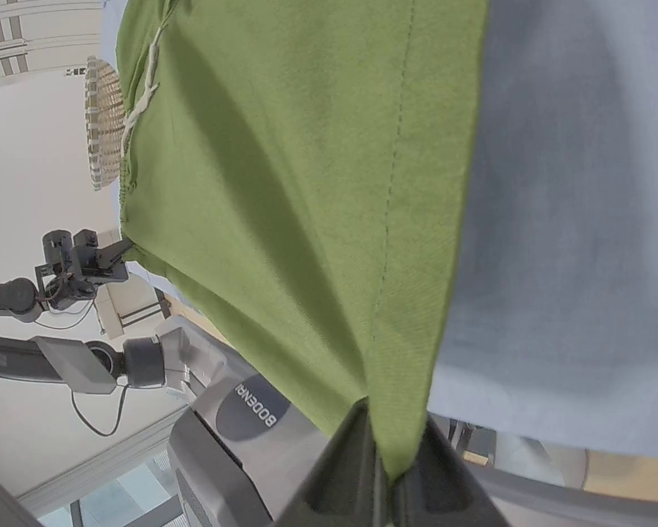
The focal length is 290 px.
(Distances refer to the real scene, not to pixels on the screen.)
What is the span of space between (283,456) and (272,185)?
18.4 centimetres

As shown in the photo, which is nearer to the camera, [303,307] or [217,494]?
[303,307]

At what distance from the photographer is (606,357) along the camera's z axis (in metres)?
0.061

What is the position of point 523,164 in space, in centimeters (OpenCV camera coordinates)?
(5.5, -2.8, 6.8)

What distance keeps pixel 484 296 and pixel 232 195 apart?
123 millimetres

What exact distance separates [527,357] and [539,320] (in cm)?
1.5

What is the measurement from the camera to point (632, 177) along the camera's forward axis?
4.7 cm

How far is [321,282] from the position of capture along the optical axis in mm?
121

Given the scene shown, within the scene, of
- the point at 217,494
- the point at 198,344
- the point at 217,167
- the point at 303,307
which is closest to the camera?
the point at 303,307

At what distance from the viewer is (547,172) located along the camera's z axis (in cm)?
6.4

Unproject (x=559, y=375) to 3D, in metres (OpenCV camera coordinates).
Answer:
(0.075, 0.039, 0.074)

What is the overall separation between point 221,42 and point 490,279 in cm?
18.5

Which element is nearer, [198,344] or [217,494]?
[217,494]

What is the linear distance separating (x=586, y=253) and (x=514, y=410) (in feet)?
0.216

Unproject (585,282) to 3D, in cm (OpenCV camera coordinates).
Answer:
(7.2, 0.6, 6.3)

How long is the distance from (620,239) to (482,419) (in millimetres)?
89

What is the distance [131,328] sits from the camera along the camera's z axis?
3.090 metres

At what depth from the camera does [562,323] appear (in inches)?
2.78

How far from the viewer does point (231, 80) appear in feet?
0.459

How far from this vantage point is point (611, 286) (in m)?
0.057

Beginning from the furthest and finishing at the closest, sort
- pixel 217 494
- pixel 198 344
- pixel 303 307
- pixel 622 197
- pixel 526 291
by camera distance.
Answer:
pixel 198 344 > pixel 217 494 > pixel 303 307 > pixel 526 291 > pixel 622 197

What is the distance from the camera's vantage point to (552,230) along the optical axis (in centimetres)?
6.7

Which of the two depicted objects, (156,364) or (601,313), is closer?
(601,313)
